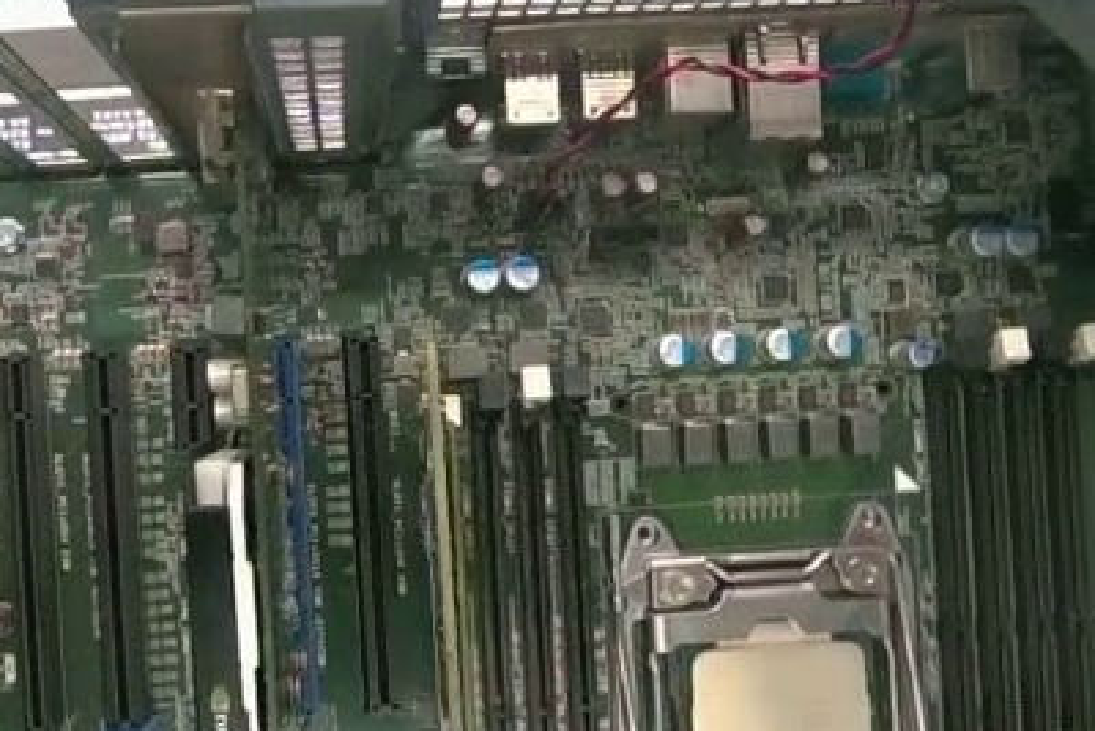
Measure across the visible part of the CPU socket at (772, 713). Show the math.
Real size: about 7.6 cm
Edge pixels: (621, 723), (924, 704)
Size in the image = sqrt((924 - 621)^2 + (723 - 704)^2) = 304 px
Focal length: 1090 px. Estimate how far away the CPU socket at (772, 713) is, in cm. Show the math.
Depth = focal length * real size / size in the image = 1090 * 7.6 / 304 = 27.2 cm
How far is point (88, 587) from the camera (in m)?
0.262
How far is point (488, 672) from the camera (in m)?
0.264
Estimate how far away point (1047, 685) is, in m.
0.267
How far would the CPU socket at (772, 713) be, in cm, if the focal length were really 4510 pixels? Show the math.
Depth = focal length * real size / size in the image = 4510 * 7.6 / 304 = 112.8 cm
